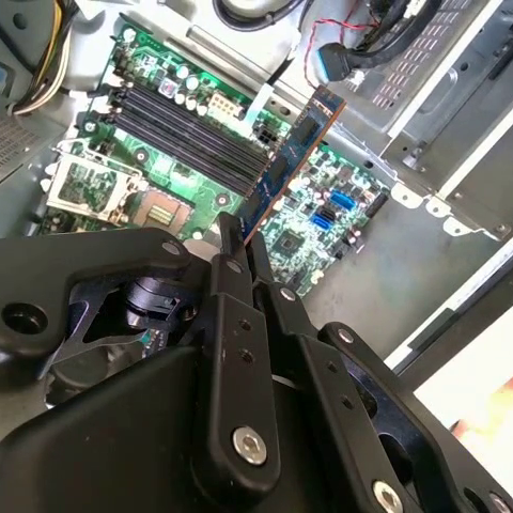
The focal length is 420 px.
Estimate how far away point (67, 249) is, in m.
0.090
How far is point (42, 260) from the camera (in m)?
0.083
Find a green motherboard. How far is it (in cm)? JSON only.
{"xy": [315, 230], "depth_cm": 37.1}
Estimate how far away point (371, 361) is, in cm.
10.9
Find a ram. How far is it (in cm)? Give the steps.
Location: (292, 155)
Edges: (244, 227), (332, 94)
Span in the image = sqrt((332 - 244)^2 + (227 - 94)^2) = 159 px
True span ≈ 5.4 cm
Depth = focal length * true span / span in the image = 420 * 5.4 / 159 = 14.3 cm
